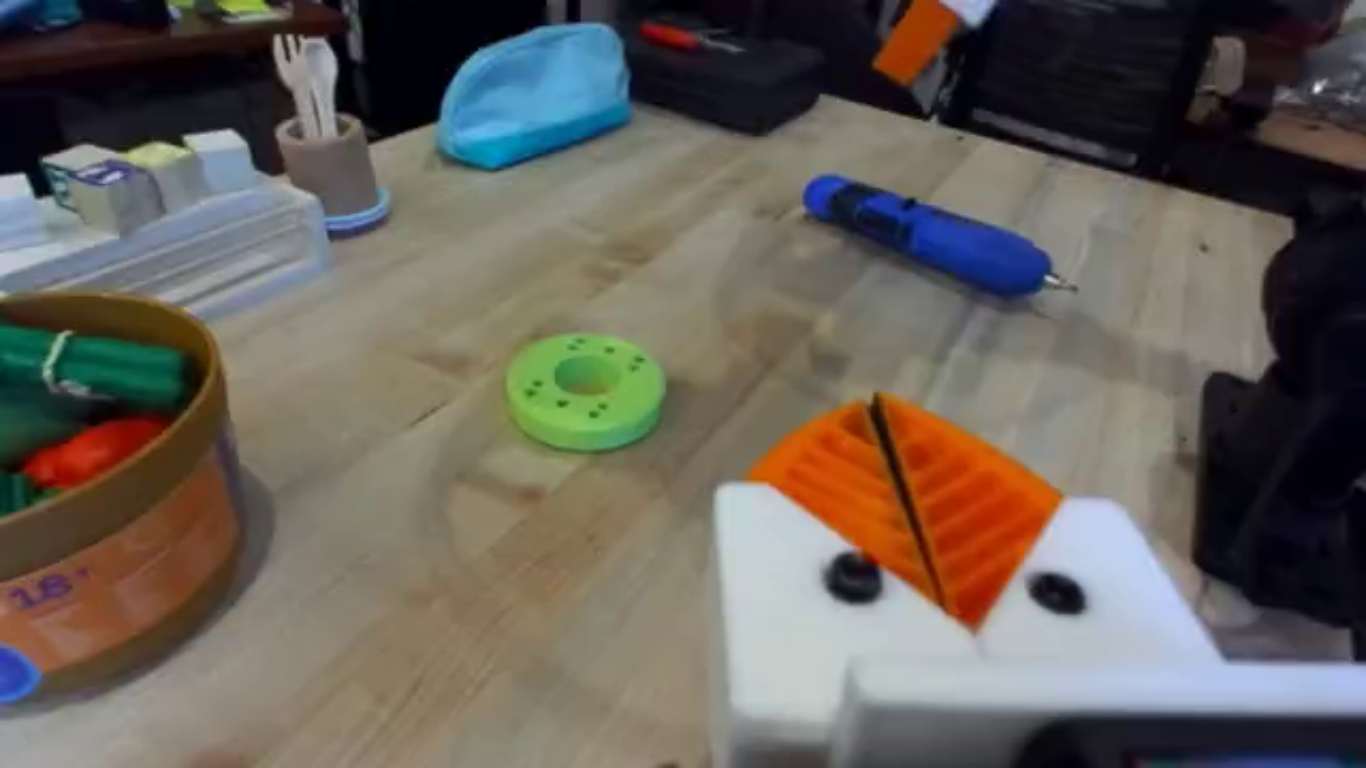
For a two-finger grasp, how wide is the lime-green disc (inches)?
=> 3.3
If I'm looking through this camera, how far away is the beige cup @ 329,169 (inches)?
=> 21.4
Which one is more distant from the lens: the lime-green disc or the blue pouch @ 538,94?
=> blue pouch
